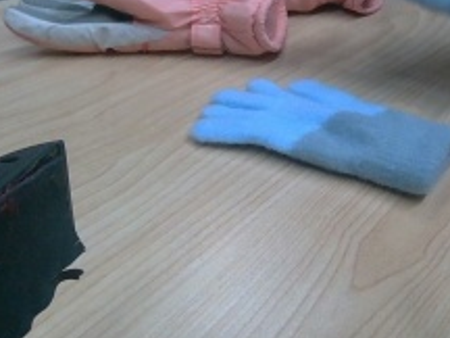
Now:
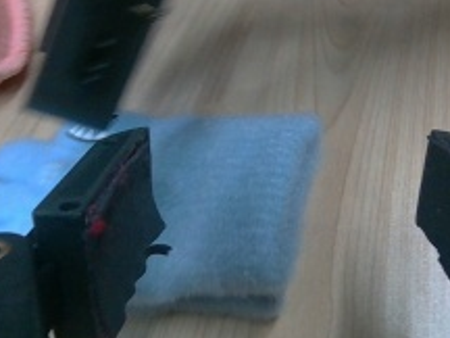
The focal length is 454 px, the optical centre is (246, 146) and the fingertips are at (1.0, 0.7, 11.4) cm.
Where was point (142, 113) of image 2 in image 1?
[355, 93]
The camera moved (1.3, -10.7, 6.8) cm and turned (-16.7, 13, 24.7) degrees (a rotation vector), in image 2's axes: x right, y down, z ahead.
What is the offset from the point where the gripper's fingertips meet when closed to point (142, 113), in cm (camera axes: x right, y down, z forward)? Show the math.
In image 1: (355, 93)
Lens distortion: small
Corrected for the turn = (355, 93) rotated by (16.7, -13, -24.7) degrees = (194, -66)
Disparity in y = -66 − 113 = -179 px
Pixels from centre = -66 − 146 = -212 px
Depth = (focal length × move down − pixels from centre × move ahead) ÷ disparity = (454 × (-10.7) − (-212) × 6.8) ÷ (-179) = (-4857.8 − (-1441.6)) ÷ (-179) = -3416.2 ÷ (-179) = 19.1 cm
Right of the camera = (x − centre x) × depth ÷ focal length = (142 − 246) × 19.1 ÷ 454 = -4.4 cm
Down from the camera = (y − centre y) × depth ÷ focal length = (113 − 146) × 19.1 ÷ 454 = -1.4 cm
From the fingertips = (right, down, depth) − fingertips = (-4.4, -1.4, 19.1) − (1.0, 0.7, 11.4) = (-5.4, -2.1, 7.7) cm
Between the fingers? no
